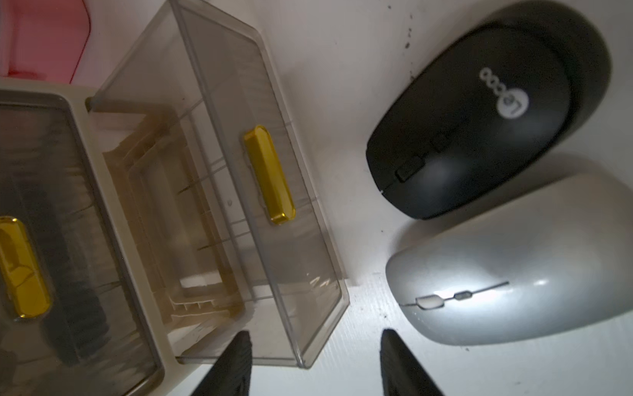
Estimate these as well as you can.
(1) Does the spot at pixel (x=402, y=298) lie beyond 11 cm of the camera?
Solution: Yes.
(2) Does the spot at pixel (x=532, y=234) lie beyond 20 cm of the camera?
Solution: No.
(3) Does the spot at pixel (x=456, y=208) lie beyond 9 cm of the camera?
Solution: Yes.
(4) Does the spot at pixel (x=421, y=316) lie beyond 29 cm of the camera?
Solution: No.
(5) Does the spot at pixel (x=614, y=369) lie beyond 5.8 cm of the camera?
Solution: Yes.
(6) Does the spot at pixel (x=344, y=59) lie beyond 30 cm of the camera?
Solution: No.
